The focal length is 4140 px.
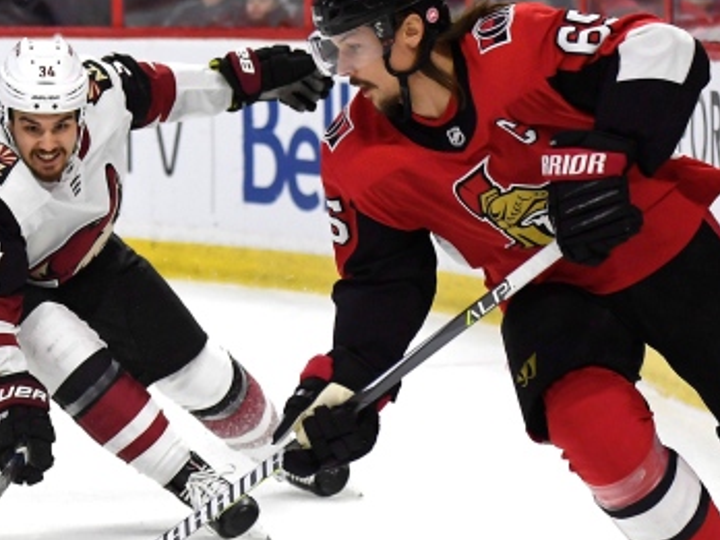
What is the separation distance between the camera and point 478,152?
18.4 ft

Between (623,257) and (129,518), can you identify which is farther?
(129,518)

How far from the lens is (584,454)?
5.52 metres

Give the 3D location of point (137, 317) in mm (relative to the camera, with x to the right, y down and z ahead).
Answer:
(-418, 89, 7794)

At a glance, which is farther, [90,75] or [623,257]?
[90,75]

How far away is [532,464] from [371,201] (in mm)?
3164

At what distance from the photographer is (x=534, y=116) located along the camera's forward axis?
18.5 ft

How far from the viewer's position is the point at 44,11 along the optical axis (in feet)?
51.9

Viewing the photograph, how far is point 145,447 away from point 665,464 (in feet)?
6.96

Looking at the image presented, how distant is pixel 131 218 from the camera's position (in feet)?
48.1

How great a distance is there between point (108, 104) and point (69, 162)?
0.29m

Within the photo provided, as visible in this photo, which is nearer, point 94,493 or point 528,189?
point 528,189

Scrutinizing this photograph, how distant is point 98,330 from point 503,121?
91.8 inches

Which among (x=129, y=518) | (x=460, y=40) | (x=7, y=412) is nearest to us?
(x=460, y=40)

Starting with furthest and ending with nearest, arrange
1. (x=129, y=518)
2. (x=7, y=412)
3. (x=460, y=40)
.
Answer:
(x=129, y=518) > (x=7, y=412) > (x=460, y=40)

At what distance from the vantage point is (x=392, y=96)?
559 centimetres

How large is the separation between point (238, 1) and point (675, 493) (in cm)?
944

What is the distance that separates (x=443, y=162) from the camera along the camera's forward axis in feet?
18.4

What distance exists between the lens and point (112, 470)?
9059 mm

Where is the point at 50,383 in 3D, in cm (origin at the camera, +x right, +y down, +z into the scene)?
(-55, 20, 742)

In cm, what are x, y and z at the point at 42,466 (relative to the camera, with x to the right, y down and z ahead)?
(-51, 32, 668)

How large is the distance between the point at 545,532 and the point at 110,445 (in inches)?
32.2

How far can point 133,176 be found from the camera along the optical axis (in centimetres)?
1465
